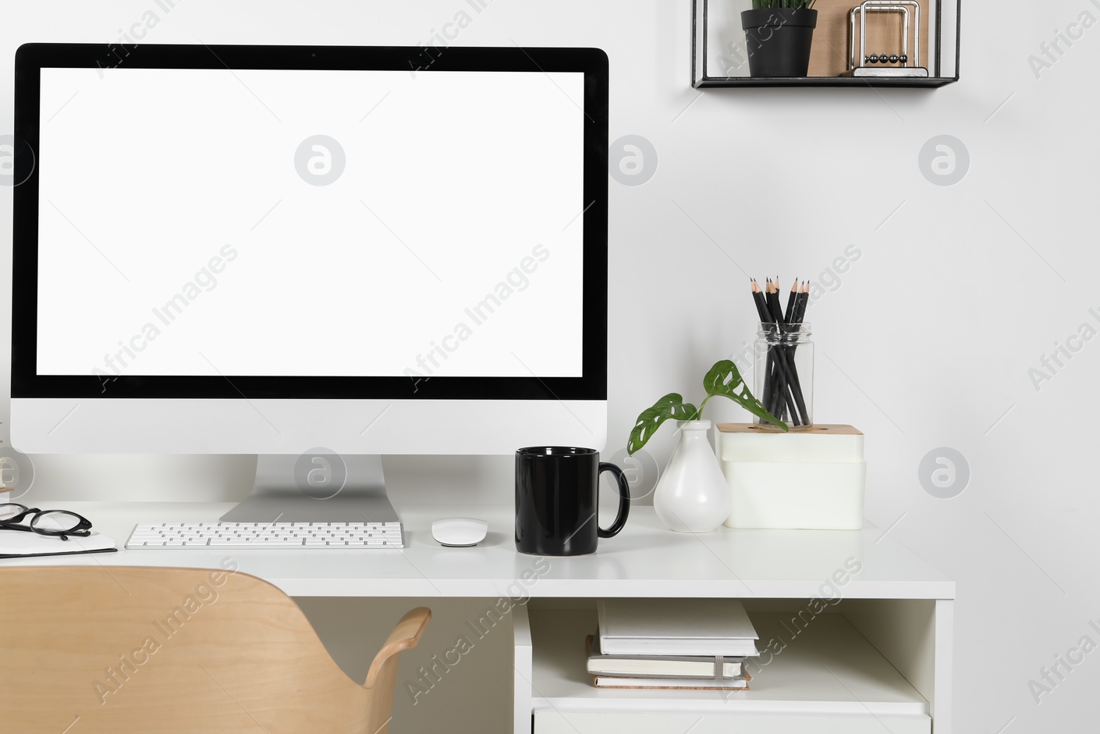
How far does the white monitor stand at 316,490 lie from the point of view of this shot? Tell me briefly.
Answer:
The distance between the lens and the white monitor stand at 316,490 is 1.45 m.
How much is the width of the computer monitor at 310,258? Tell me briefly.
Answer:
The computer monitor at 310,258 is roughly 0.64 m across.
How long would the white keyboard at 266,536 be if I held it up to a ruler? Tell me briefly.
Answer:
Measured end to end, the white keyboard at 266,536 is approximately 0.28 m.
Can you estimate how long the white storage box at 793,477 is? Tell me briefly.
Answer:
Measured end to end, the white storage box at 793,477 is approximately 0.16 m.
